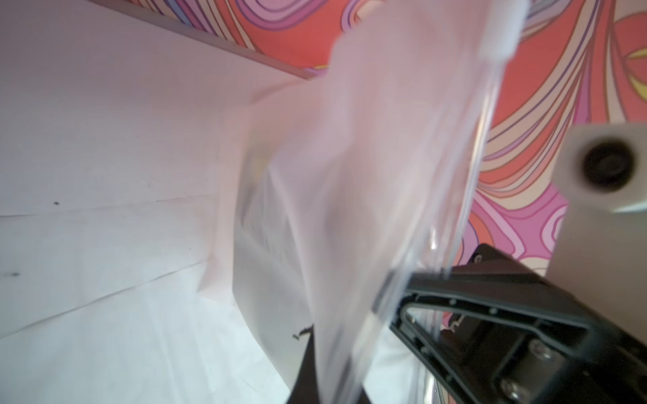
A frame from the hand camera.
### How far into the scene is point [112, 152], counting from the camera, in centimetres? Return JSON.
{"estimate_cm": 27.7}

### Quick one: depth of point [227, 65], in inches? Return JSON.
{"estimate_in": 16.0}

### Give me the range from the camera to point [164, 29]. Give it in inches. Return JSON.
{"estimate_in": 13.6}

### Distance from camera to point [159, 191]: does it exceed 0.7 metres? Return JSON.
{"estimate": false}

